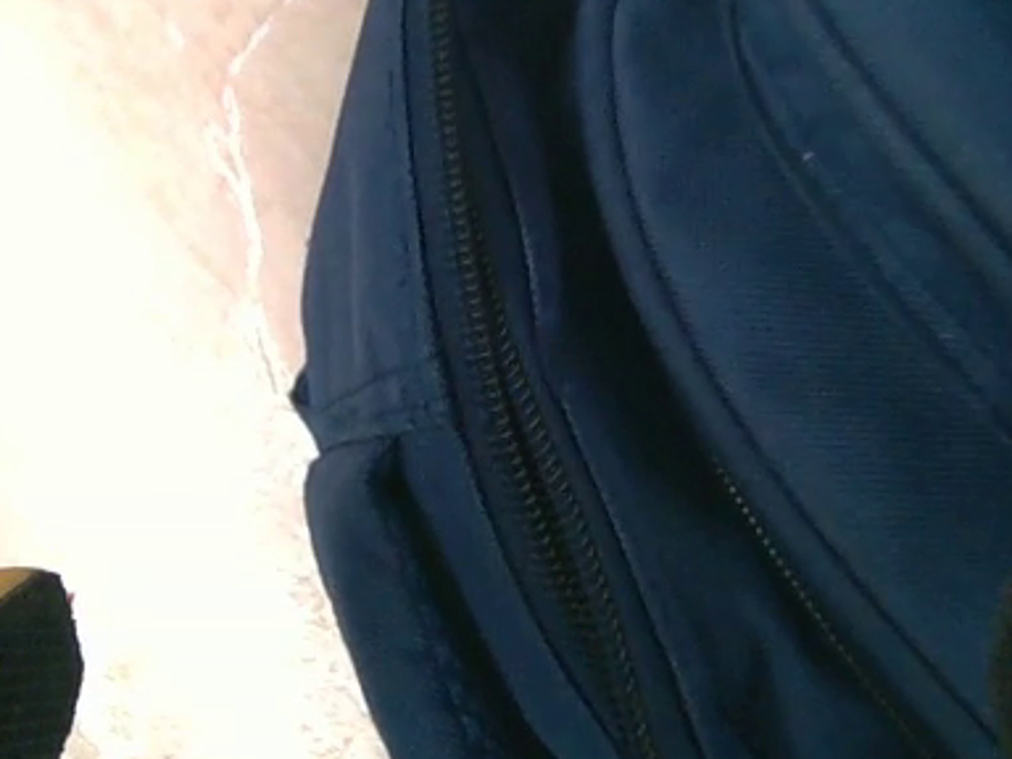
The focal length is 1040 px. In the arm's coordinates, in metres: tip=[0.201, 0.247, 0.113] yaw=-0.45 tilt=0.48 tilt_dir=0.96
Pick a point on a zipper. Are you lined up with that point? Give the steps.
Zipper: pixel (567, 565)
Going straight down, the gripper lands at: (509, 524)
Gap right in the image ≈ 0.007 m
Gap up in the image ≈ -0.005 m
Image right, in the arm's axes = (cos(yaw), sin(yaw)) = (cos(-0.45), sin(-0.45)) = (0.900, -0.435)
Image up, in the arm's axes = (-sin(yaw), cos(yaw)) = (0.435, 0.900)
Move = gap right × image right + gap up × image up = 0.007 × (0.900, -0.435) + (-0.005) × (0.435, 0.900) = (0.004, -0.008) m
Goal = tip + move = (0.201, 0.247) + (0.004, -0.008) = (0.205, 0.239) m
Length of the move = √(0.004² + (-0.008)²) = 0.009 m
Lined up (within 0.02 m)? 0.009 < 0.02, so yes
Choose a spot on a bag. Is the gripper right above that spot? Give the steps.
Bag: pixel (842, 230)
Going straight down, the gripper lands at: (509, 524)
Gap right in the image ≈ 0.045 m
Gap up in the image ≈ 0.036 m
Image right, in the arm's axes = (cos(yaw), sin(yaw)) = (cos(-0.45), sin(-0.45)) = (0.900, -0.435)
Image up, in the arm's axes = (-sin(yaw), cos(yaw)) = (0.435, 0.900)
Move = gap right × image right + gap up × image up = 0.045 × (0.900, -0.435) + 0.036 × (0.435, 0.900) = (0.056, 0.013) m
Goal = tip + move = (0.201, 0.247) + (0.056, 0.013) = (0.257, 0.260) m
Length of the move = √(0.056² + 0.013²) = 0.057 m
Lined up (within 0.02 m)? 0.057 ≥ 0.02, so no
